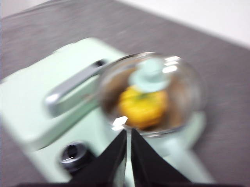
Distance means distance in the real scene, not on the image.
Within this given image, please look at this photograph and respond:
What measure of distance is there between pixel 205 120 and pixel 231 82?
0.158m

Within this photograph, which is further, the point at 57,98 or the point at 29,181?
the point at 29,181

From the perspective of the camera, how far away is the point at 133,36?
0.615 meters

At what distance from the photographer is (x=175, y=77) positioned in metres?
0.290

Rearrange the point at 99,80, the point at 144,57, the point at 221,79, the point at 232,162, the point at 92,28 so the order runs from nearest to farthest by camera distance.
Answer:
the point at 99,80, the point at 144,57, the point at 232,162, the point at 221,79, the point at 92,28

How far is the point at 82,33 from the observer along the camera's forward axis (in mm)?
627

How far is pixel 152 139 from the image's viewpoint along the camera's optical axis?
0.727 feet

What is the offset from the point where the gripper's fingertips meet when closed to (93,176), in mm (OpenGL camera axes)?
(-14, -3, 53)

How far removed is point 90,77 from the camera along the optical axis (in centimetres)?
31.1

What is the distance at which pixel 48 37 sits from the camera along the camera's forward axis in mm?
609

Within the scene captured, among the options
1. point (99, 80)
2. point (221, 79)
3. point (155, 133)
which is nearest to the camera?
point (155, 133)

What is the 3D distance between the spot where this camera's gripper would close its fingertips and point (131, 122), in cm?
17.8

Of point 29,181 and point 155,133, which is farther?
point 29,181

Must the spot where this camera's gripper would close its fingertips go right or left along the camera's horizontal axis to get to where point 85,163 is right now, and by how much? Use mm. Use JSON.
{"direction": "left", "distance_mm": 67}

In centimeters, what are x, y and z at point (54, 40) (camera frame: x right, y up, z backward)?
(-24.7, 17.8, -59.8)

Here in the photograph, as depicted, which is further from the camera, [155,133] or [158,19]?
[158,19]

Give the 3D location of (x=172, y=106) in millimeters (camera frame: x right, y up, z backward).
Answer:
(77, -24, -309)

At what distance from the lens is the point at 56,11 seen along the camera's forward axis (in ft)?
2.420

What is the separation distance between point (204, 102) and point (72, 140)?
310 millimetres

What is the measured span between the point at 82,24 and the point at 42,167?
1.780 feet

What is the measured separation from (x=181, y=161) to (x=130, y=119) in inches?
4.13

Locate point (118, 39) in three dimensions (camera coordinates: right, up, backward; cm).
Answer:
(-3.3, 18.5, -60.5)

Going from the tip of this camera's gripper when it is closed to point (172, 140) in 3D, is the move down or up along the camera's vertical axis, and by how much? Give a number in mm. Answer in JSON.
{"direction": "down", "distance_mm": 33}

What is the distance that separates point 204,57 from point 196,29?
0.522ft

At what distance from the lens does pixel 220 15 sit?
0.581 m

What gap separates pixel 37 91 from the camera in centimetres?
32.9

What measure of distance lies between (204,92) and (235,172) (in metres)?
0.194
